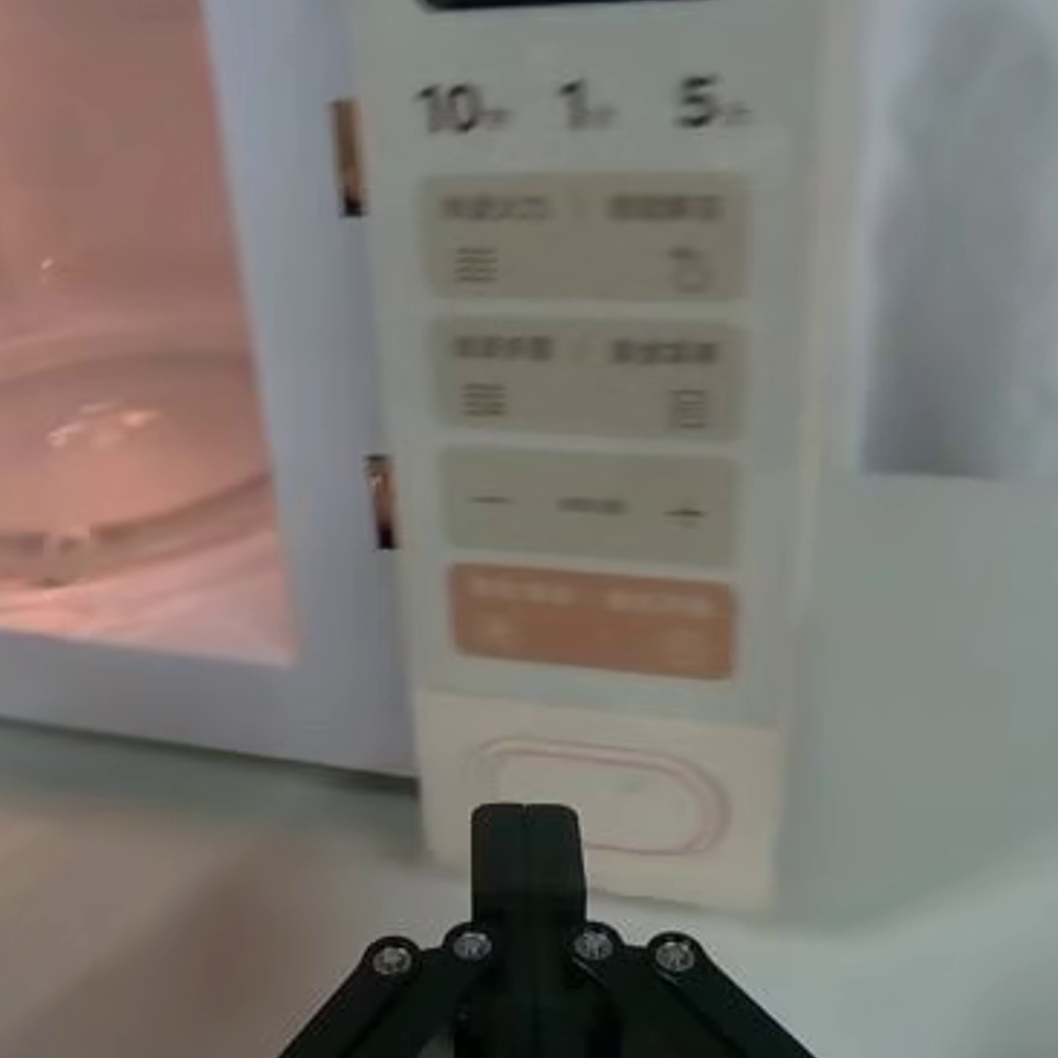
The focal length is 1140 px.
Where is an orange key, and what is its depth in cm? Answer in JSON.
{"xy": [591, 622], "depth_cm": 23.1}
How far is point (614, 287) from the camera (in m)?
0.202
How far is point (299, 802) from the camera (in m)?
0.314
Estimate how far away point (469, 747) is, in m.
0.253
